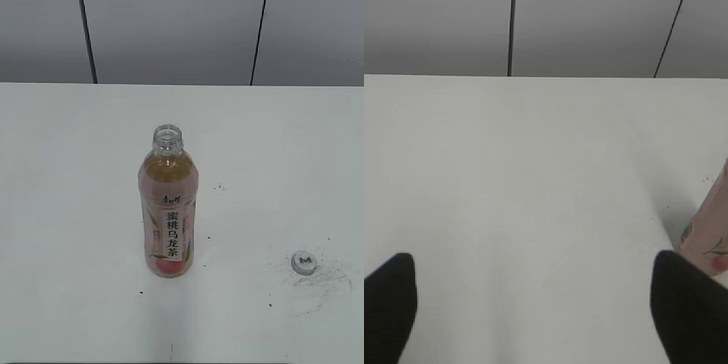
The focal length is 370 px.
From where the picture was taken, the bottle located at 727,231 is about 405 millimeters away.
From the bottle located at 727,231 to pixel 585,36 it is 531 millimeters.
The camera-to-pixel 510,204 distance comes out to 499 millimeters.
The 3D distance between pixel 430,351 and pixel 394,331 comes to 293 millimeters.
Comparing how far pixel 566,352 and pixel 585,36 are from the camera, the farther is pixel 585,36.
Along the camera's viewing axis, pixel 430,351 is 356 millimeters out.
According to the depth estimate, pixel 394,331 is 98 millimeters from the camera.
